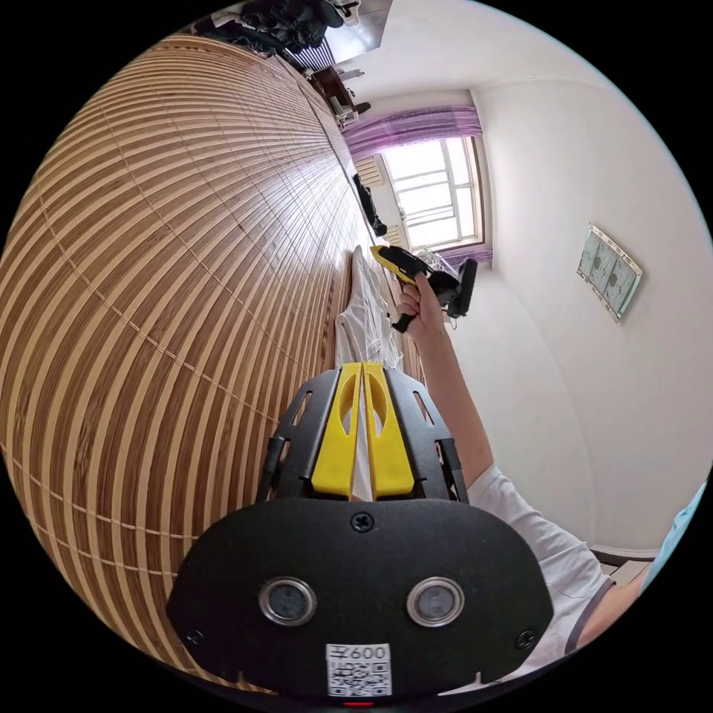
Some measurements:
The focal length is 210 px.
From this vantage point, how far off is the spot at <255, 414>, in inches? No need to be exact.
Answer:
Depth: 5 inches.
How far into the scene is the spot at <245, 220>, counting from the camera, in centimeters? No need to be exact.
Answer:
Somewhere near 15 centimeters.
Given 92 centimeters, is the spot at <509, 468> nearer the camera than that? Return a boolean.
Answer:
false
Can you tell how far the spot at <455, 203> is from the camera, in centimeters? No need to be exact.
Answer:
Maybe 312 centimeters.
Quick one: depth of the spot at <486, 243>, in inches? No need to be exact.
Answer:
About 141 inches from the camera.
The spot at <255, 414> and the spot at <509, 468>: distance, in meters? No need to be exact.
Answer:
About 3.32 meters.
